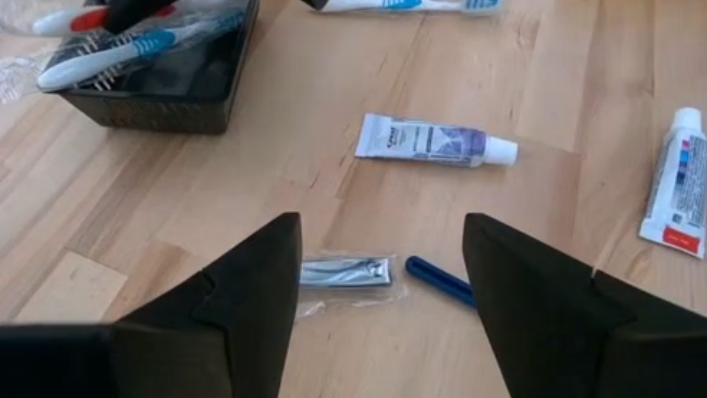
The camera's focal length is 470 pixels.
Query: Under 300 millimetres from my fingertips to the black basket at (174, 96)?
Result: yes
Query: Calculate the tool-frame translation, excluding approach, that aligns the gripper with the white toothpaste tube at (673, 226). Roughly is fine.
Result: 188 millimetres right, 79 millimetres down
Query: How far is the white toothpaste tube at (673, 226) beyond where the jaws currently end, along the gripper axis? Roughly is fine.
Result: 150 millimetres
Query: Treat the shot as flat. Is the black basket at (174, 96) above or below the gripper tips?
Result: above
